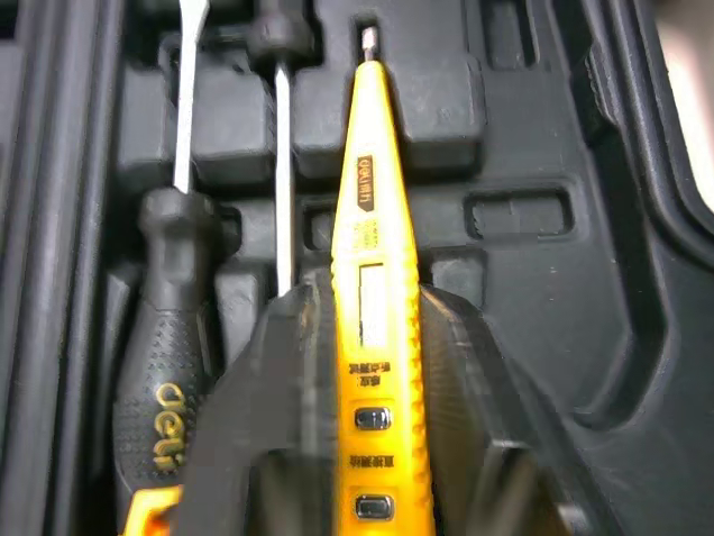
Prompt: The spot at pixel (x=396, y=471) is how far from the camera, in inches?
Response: 3 in

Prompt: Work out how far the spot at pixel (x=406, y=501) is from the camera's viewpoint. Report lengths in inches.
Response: 3 in

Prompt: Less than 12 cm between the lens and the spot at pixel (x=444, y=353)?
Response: Yes

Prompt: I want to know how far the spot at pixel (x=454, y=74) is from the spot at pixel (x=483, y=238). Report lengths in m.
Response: 0.04 m

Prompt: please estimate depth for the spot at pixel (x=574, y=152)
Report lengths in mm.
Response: 120 mm

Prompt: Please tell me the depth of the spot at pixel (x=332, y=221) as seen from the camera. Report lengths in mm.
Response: 125 mm

